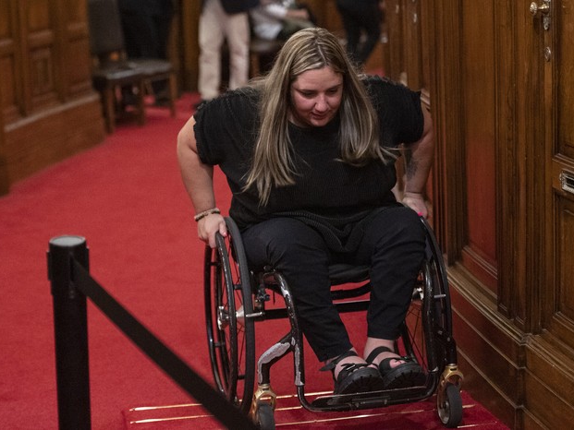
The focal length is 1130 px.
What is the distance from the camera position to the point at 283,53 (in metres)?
2.96

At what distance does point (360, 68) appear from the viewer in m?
3.25

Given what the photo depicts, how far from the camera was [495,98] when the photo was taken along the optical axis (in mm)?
3106

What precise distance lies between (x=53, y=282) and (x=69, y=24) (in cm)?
503

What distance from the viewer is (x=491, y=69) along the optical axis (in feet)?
10.4

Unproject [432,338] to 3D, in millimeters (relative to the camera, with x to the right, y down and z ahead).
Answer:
(371, 316, 2881)

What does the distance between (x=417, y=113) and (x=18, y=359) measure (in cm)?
162

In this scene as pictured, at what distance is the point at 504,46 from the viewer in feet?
9.83

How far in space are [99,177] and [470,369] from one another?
3.58 meters

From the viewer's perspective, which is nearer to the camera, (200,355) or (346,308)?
(346,308)

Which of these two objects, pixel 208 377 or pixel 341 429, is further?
pixel 208 377

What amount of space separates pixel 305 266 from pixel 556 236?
2.10ft

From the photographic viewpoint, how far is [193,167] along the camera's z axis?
315 centimetres

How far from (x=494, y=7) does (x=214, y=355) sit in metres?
1.30

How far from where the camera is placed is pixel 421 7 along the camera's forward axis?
4140mm

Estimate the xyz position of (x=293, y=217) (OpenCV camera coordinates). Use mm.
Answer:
(17, 6, 3029)

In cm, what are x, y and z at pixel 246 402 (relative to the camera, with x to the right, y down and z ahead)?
(-10, 48, 289)

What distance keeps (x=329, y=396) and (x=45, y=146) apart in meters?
4.29

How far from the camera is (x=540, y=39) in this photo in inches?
110

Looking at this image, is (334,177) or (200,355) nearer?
(334,177)

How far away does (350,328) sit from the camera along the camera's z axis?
396 cm
